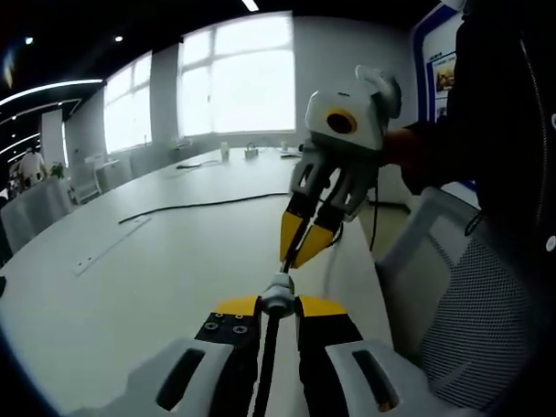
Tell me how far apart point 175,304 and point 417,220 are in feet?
1.272

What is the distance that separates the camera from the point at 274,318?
10.4cm

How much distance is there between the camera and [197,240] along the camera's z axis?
0.391 m

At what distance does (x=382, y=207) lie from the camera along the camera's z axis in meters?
2.449

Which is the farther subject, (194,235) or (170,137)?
(170,137)

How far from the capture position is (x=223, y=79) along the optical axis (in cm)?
218.9

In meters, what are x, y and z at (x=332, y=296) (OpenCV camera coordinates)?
(0.078, 0.127, 0.251)

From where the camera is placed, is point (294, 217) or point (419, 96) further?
point (419, 96)

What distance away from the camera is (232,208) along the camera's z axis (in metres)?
0.542

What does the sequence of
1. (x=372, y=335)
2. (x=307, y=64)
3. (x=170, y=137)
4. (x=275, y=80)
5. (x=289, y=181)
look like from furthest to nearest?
(x=170, y=137) → (x=275, y=80) → (x=307, y=64) → (x=289, y=181) → (x=372, y=335)

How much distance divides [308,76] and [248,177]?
74.69 inches

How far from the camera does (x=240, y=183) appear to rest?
0.770m

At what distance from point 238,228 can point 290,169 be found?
24.42 inches

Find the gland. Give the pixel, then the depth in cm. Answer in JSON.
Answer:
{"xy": [276, 293], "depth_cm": 11.3}

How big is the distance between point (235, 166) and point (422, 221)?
0.995 metres

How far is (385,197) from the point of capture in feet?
7.809

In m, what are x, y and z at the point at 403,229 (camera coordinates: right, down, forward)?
(0.206, 0.035, 0.268)

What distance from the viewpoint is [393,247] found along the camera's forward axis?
280 mm
